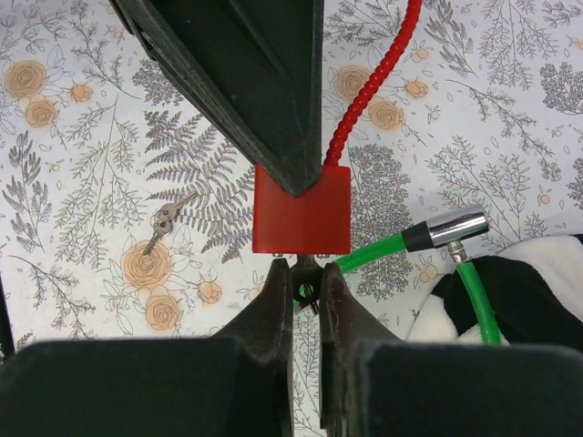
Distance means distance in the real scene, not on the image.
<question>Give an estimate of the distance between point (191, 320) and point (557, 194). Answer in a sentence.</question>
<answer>Point (191, 320) and point (557, 194) are 31.8cm apart.</answer>
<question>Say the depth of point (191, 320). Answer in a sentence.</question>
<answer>Along the camera's viewing axis, point (191, 320) is 30.9cm out.</answer>
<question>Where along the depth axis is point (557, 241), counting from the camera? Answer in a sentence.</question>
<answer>Along the camera's viewing axis, point (557, 241) is 27.9cm out.</answer>
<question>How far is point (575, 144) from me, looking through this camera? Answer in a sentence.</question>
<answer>Along the camera's viewing axis, point (575, 144) is 33.0cm out.</answer>
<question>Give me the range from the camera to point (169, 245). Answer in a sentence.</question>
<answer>The estimated depth of point (169, 245) from the camera is 32.6cm.</answer>
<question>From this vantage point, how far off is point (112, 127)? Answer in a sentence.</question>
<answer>The camera sees point (112, 127) at a depth of 35.6cm.</answer>
